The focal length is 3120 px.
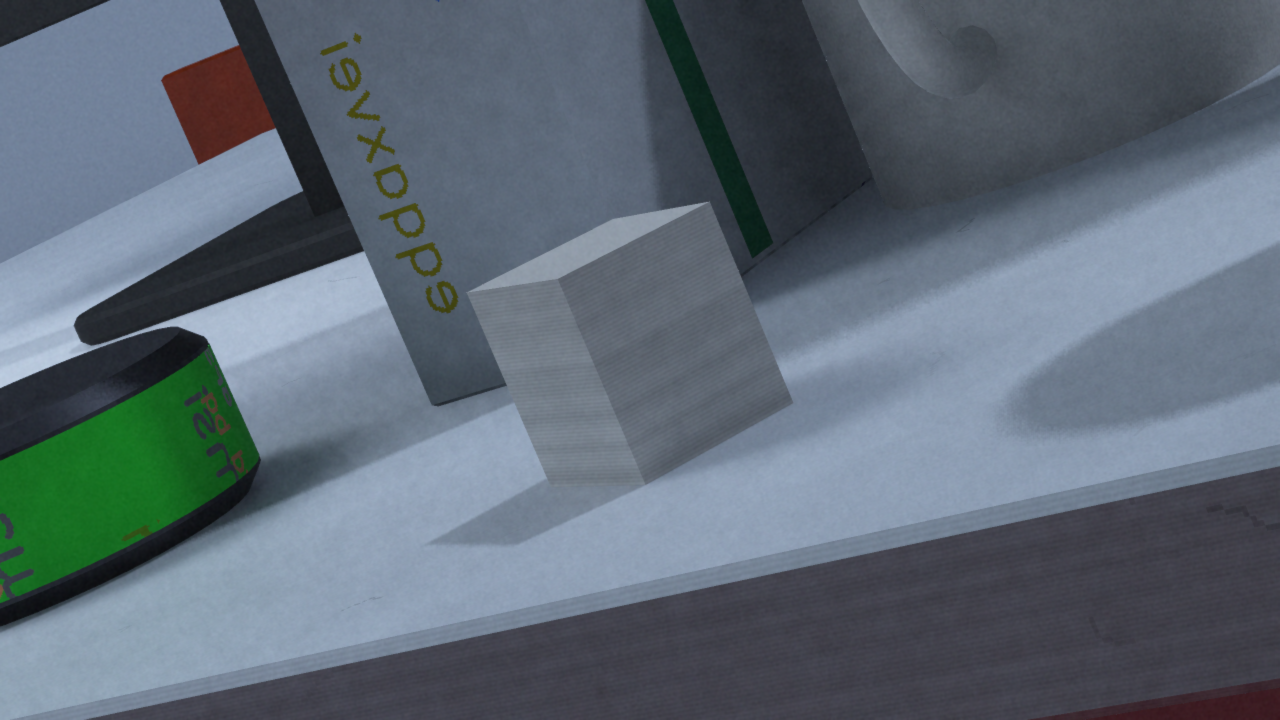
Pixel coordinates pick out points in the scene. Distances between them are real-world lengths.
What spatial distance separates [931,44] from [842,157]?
106 millimetres

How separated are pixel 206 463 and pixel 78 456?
0.028 m

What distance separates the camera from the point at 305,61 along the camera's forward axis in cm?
61.9

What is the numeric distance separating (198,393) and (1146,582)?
277 mm

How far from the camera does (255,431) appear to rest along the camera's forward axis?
705 millimetres

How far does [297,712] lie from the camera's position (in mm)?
468

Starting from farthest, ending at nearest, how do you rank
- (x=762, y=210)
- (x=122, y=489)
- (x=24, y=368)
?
(x=24, y=368) → (x=762, y=210) → (x=122, y=489)

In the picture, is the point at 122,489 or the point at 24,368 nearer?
the point at 122,489

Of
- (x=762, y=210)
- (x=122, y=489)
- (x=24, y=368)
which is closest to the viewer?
(x=122, y=489)

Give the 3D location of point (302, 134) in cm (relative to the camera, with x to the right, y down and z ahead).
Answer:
(-11.2, -7.5, 103.9)

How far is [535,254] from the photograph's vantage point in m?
0.610

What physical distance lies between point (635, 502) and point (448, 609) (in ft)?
0.118

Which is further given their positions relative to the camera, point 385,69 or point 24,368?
point 24,368

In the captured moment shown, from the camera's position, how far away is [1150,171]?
0.564 m

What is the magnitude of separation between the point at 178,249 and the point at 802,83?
645mm

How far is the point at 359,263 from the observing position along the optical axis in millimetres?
951

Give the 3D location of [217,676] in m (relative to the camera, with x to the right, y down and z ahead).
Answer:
(-0.065, 0.048, 0.478)

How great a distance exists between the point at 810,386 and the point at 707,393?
0.022 m

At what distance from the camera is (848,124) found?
27.05 inches

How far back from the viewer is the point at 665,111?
2.053ft

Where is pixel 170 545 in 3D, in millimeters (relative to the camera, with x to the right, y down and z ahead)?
(-91, 36, 602)

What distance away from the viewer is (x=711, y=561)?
1.379 ft

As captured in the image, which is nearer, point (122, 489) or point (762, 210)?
point (122, 489)
